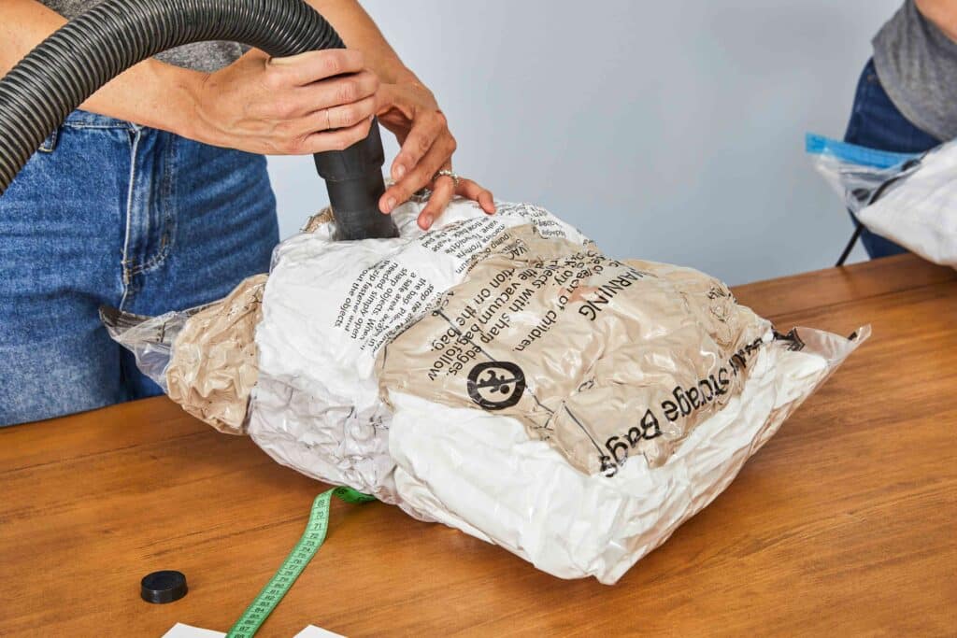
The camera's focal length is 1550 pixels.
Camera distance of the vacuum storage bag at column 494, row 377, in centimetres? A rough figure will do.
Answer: approximately 130cm
